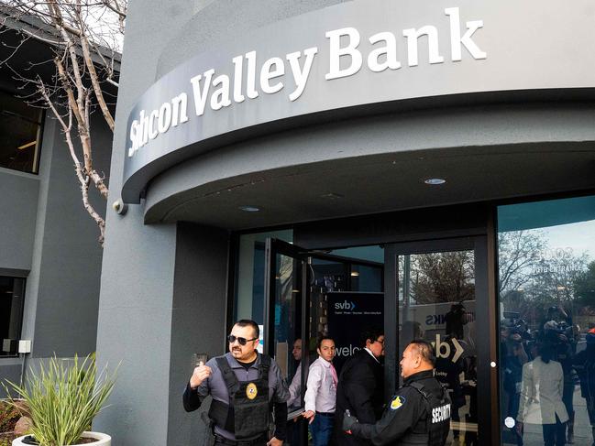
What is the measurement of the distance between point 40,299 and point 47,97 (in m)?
4.12

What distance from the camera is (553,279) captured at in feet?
17.5

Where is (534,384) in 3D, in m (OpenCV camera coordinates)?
(2.07, 1.41, 5.23)

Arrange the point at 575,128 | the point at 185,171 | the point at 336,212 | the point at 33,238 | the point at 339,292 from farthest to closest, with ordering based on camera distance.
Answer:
the point at 33,238 > the point at 339,292 > the point at 336,212 > the point at 185,171 > the point at 575,128

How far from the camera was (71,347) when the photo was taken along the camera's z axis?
12.7m

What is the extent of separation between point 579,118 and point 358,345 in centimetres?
501

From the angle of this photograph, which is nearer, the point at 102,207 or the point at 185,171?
the point at 185,171

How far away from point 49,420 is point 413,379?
3.57m

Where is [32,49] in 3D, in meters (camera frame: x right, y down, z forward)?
(-5.12, -3.35, 11.61)

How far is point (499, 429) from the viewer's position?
5.31m

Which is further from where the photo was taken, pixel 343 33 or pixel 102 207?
pixel 102 207

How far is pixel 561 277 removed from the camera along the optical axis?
5301 mm

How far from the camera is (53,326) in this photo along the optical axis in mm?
12516

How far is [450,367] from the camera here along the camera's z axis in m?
5.88

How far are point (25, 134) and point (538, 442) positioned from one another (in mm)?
11658

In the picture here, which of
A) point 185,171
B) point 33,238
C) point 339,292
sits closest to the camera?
point 185,171

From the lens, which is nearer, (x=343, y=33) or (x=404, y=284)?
(x=343, y=33)

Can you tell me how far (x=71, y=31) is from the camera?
1005 cm

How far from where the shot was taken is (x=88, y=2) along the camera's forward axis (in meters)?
11.1

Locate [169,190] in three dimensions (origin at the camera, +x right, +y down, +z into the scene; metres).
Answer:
(-1.20, -0.30, 5.63)

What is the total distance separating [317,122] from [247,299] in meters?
3.68

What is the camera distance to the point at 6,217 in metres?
12.2

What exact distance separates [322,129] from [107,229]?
4049 millimetres
